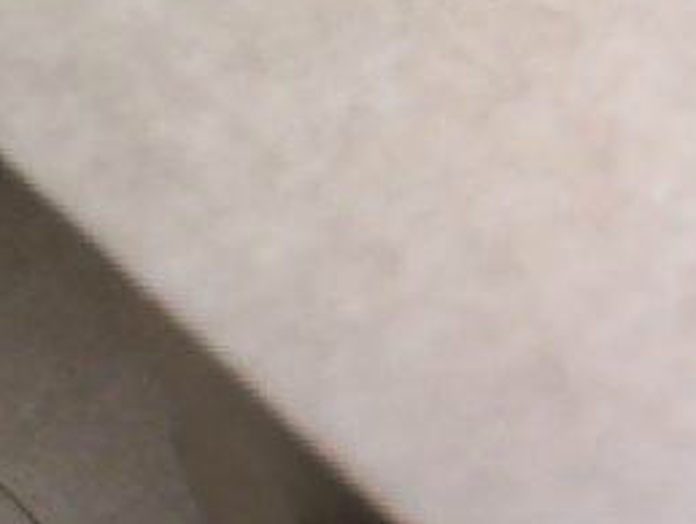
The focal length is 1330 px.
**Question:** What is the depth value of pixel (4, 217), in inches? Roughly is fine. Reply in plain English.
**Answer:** The distance from the camera to pixel (4, 217) is 12 inches.

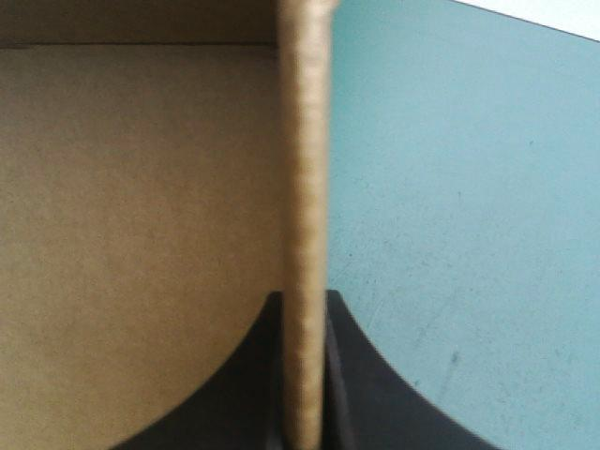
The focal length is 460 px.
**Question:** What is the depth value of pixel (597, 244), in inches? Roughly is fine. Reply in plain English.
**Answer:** The distance from the camera to pixel (597, 244) is 16 inches.

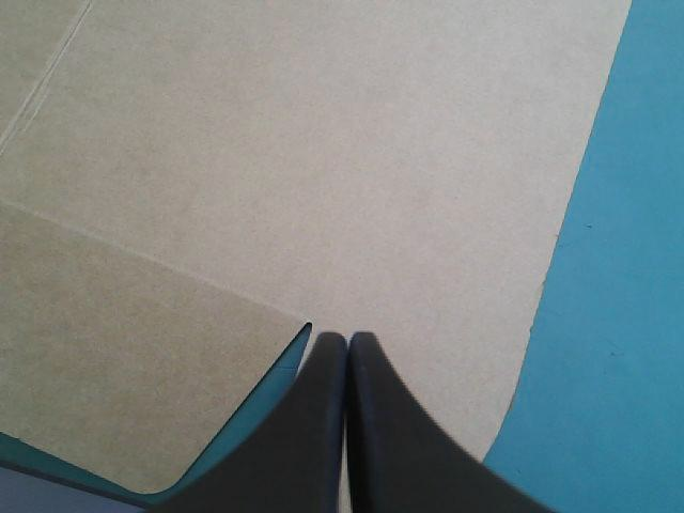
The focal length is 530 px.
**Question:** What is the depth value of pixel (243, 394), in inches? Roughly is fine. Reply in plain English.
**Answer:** The distance from the camera to pixel (243, 394) is 10 inches.

